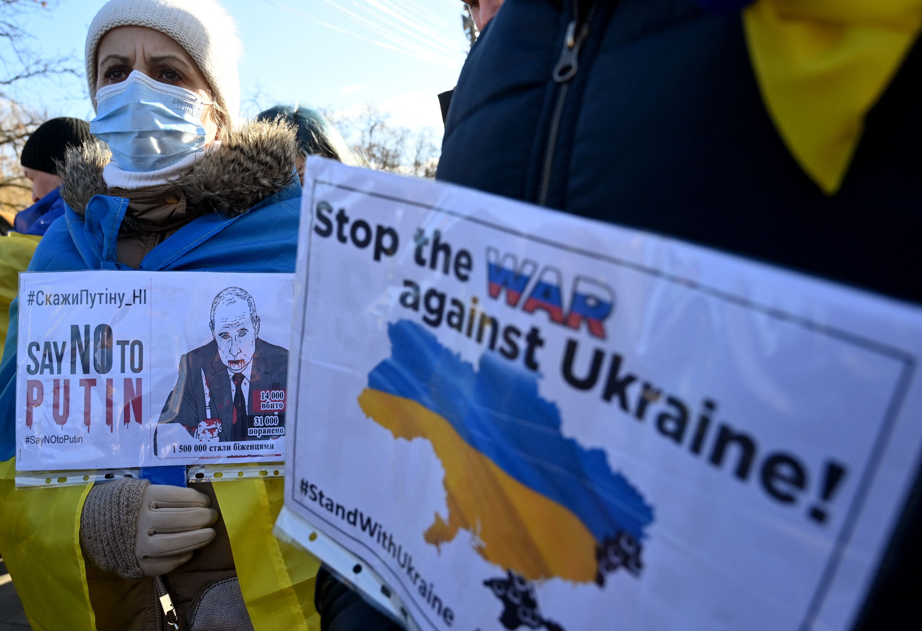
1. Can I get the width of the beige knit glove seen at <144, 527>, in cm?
Close to 10 cm.
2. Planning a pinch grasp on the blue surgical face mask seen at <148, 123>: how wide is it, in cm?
It measures about 14 cm.
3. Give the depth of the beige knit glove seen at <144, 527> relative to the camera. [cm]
Around 71 cm.
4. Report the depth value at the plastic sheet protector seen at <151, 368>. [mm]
721 mm, roughly.
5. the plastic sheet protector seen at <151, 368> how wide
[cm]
Approximately 28 cm.
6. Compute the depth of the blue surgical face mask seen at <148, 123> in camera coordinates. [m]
The blue surgical face mask seen at <148, 123> sits about 0.89 m away.
